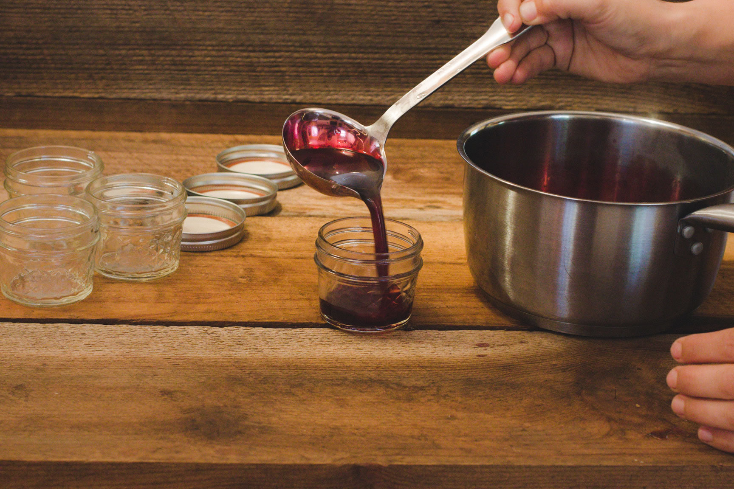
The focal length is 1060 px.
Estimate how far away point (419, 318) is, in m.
0.68
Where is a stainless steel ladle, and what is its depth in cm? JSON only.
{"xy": [377, 133], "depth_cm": 71.9}
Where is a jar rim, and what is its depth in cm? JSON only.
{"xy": [365, 255], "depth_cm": 64.9}
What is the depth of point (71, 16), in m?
0.98
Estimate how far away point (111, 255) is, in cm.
72.8
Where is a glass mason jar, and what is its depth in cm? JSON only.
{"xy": [367, 274], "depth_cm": 66.1}
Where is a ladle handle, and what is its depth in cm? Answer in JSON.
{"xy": [443, 75], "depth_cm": 71.1}
